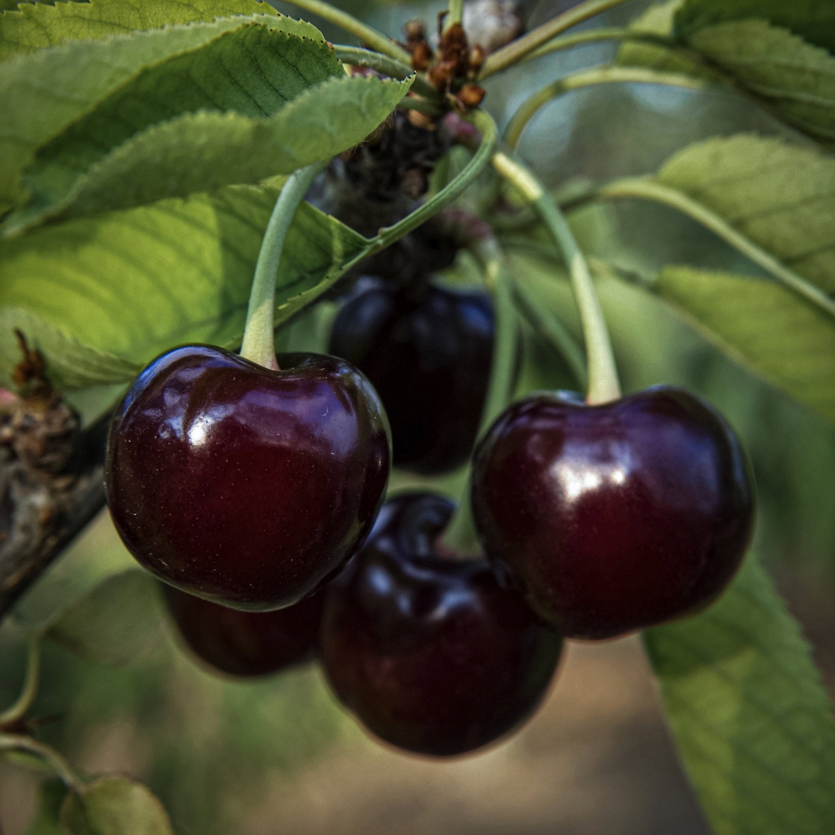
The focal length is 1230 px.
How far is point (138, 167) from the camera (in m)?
0.086
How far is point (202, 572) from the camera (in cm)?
10.3
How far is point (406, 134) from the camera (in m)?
0.136
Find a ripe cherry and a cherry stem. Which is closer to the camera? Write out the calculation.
Ripe cherry: at (246, 473), depth ~ 10.2 cm
Cherry stem: at (497, 383), depth ~ 15.1 cm
Depths: 10.2 < 15.1
Closer to the camera: ripe cherry
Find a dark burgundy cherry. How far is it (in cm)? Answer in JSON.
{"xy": [613, 507], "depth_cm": 11.8}
